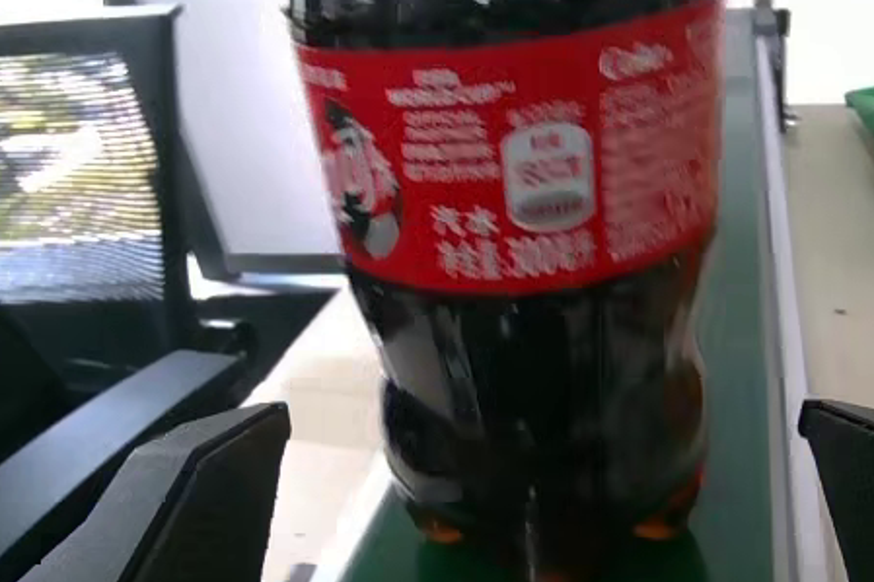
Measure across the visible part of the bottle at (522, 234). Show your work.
Actual size ≈ 5.7 cm
Opposite edges: (341, 234), (711, 234)
Size in the image = 711 - 341 = 370 px
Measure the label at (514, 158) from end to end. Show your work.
Actual size ≈ 5.7 cm
Opposite edges: (328, 180), (718, 135)
Size in the image = √((718 - 328)² + (180 - 135)²) = 393 px
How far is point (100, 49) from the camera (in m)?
0.71
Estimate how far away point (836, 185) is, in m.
0.44
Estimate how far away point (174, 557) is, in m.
0.07
